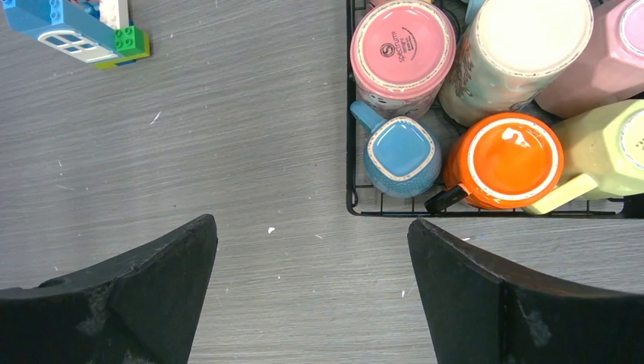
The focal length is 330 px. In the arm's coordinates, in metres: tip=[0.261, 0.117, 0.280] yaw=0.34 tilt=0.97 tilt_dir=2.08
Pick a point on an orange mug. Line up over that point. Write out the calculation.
Orange mug: at (503, 166)
Going straight down, the gripper lands at: (362, 216)
Gap right in the picture ~ 0.127 m
Gap up in the picture ~ 0.045 m
Picture right, in the arm's axes = (cos(yaw), sin(yaw)) = (cos(0.34), sin(0.34)) = (0.943, 0.333)
Picture up, in the arm's axes = (-sin(yaw), cos(yaw)) = (-0.333, 0.943)
Move = gap right * picture right + gap up * picture up = 0.127 * (0.943, 0.333) + 0.045 * (-0.333, 0.943) = (0.105, 0.085) m
Target = tip + move = (0.261, 0.117) + (0.105, 0.085) = (0.366, 0.202) m
Distance to move = sqrt(0.105**2 + 0.085**2) = 0.135 m
Already lined up (within 0.02 m)? 0.135 >= 0.02, so no
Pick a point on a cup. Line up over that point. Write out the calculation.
Cup: at (403, 147)
Going straight down, the gripper lands at: (362, 216)
Gap right in the picture ~ 0.045 m
Gap up in the picture ~ 0.061 m
Picture right, in the arm's axes = (cos(yaw), sin(yaw)) = (cos(0.34), sin(0.34)) = (0.943, 0.333)
Picture up, in the arm's axes = (-sin(yaw), cos(yaw)) = (-0.333, 0.943)
Move = gap right * picture right + gap up * picture up = 0.045 * (0.943, 0.333) + 0.061 * (-0.333, 0.943) = (0.022, 0.073) m
Target = tip + move = (0.261, 0.117) + (0.022, 0.073) = (0.283, 0.190) m
Distance to move = sqrt(0.022**2 + 0.073**2) = 0.076 m
Already lined up (within 0.02 m)? 0.076 >= 0.02, so no
